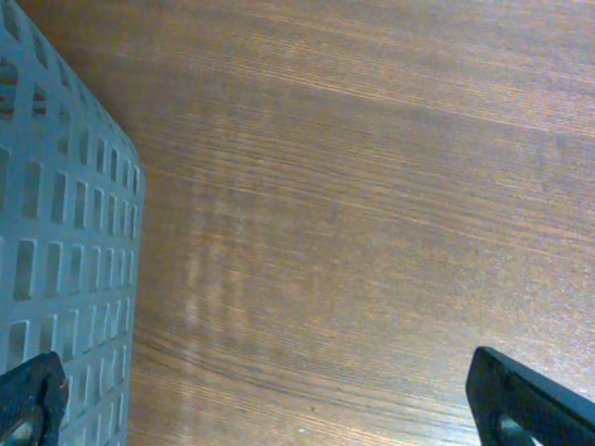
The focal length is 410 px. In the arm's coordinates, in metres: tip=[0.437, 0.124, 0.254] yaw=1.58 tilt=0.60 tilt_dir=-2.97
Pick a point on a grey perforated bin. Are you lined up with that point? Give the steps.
Grey perforated bin: pixel (6, 194)
Spot straight below the gripper: (302, 307)
Gap right in the image ≈ -0.112 m
Gap up in the image ≈ 0.055 m
Image right, in the arm's axes = (cos(yaw), sin(yaw)) = (cos(1.58), sin(1.58)) = (-0.009, 1.000)
Image up, in the arm's axes = (-sin(yaw), cos(yaw)) = (-1.000, -0.009)
Move = gap right × image right + gap up × image up = -0.112 × (-0.009, 1.000) + 0.055 × (-1.000, -0.009) = (-0.054, -0.112) m
New position = tip + move = (0.437, 0.124) + (-0.054, -0.112) = (0.383, 0.012) m
Length of the move = √((-0.054)² + (-0.112)²) = 0.124 m
Lined up (within 0.02 m)? 0.124 ≥ 0.02, so no
